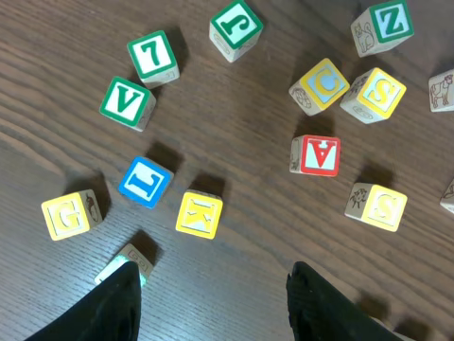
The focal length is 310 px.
Operator: Is the blue block @ (148, 178) closer to the image's left edge than to its right edge?
1) yes
2) no
Robot: 1)
Operator: After giving the photo a quarter turn to the left, is the gripper above or below the blue block @ (148, 178)?
1) above
2) below
Robot: 1)
